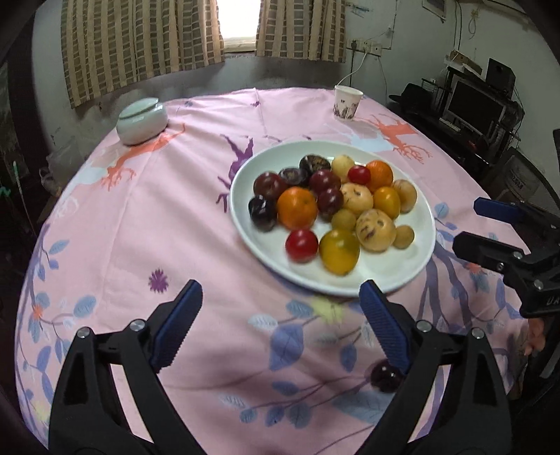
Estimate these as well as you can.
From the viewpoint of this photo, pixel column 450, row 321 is 6.4 in away.
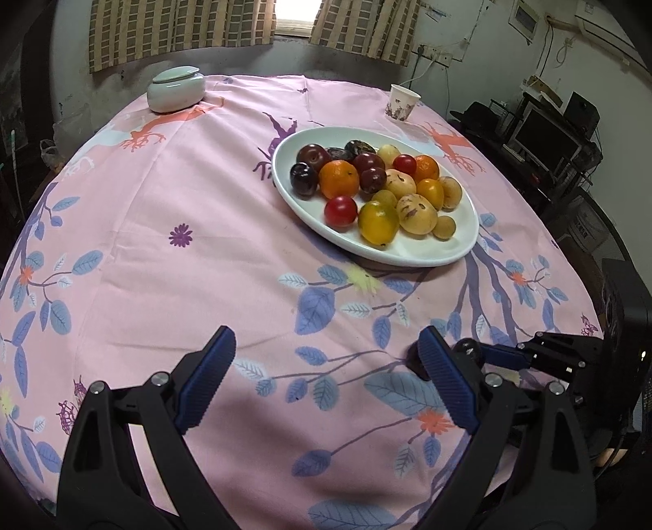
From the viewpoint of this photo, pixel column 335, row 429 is 5.3 in away.
